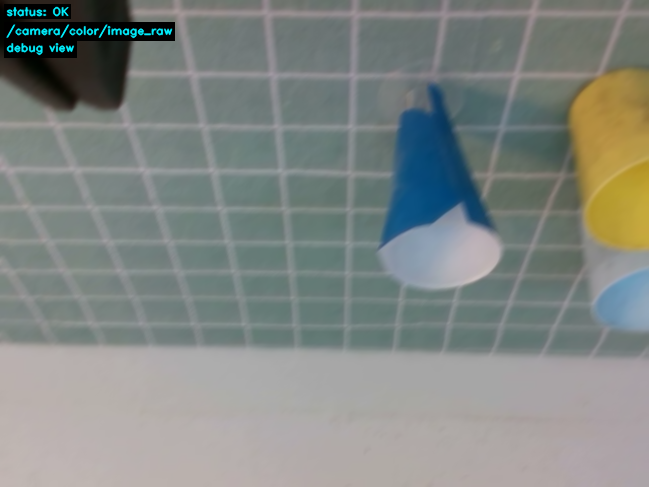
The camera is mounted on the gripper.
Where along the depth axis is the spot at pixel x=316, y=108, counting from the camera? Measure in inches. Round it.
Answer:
Approximately 14 inches
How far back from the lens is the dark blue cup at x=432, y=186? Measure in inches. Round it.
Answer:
Approximately 11 inches
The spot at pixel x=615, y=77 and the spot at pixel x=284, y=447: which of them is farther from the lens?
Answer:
The spot at pixel x=284, y=447
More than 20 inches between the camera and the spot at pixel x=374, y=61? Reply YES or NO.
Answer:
NO
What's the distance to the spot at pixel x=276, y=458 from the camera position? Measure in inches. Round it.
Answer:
Approximately 20 inches
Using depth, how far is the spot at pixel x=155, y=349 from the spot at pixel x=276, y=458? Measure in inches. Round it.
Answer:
Approximately 6 inches
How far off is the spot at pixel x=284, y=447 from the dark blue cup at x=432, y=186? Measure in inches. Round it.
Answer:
Approximately 13 inches
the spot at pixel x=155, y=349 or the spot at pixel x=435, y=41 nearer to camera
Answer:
The spot at pixel x=435, y=41
